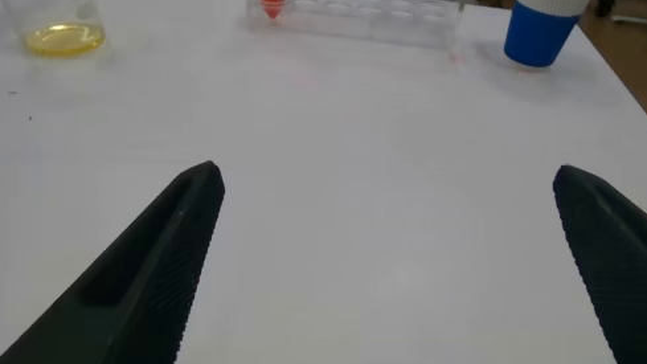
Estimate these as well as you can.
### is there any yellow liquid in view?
yes, top left

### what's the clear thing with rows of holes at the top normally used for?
holding tubes upright

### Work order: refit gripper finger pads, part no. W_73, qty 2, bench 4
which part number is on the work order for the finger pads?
The part number for the finger pads is W_73.

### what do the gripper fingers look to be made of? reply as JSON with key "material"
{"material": "black plastic or rubber"}

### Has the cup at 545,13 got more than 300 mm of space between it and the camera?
Yes.

